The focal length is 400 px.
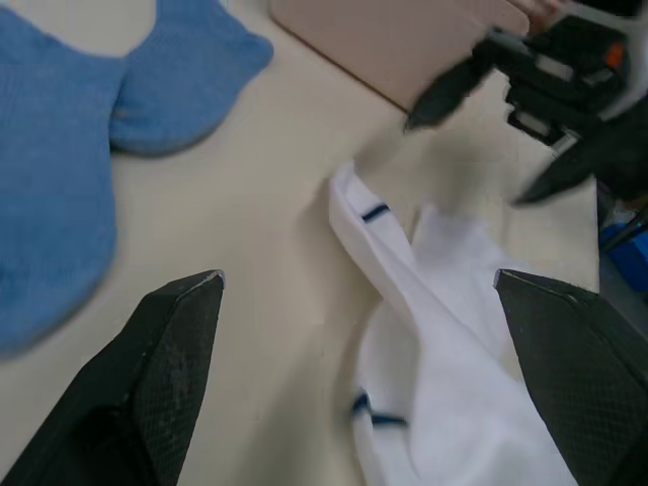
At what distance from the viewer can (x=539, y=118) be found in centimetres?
22.8

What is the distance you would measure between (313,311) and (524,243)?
8.12 inches

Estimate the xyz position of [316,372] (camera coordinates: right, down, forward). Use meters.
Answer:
(-0.004, 0.061, 0.190)

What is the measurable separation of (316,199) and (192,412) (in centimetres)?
19.8

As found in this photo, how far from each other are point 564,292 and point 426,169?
0.27 m

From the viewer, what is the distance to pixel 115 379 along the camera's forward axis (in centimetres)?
5.8

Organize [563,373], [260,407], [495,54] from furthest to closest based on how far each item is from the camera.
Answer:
[495,54] > [260,407] > [563,373]

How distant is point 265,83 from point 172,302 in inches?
11.83

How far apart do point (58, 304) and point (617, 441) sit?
17.6 centimetres

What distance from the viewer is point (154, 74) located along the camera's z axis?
27.9 cm

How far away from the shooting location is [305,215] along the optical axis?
253 mm

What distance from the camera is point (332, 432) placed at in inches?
6.89

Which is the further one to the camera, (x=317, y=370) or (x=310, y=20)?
(x=310, y=20)

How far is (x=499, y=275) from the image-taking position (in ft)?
0.33

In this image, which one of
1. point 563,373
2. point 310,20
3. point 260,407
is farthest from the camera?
point 310,20

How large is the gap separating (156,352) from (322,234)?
0.19 metres

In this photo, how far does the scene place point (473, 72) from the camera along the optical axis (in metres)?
0.23

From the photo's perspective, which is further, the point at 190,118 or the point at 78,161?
the point at 190,118

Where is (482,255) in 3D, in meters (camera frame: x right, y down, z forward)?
(0.112, 0.008, 0.284)

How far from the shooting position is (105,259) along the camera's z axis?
17.2cm

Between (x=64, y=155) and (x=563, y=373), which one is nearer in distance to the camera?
(x=563, y=373)

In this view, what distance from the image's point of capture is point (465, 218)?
1.024ft

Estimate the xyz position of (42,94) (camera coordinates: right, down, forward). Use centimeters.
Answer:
(-15.8, -8.4, 22.1)
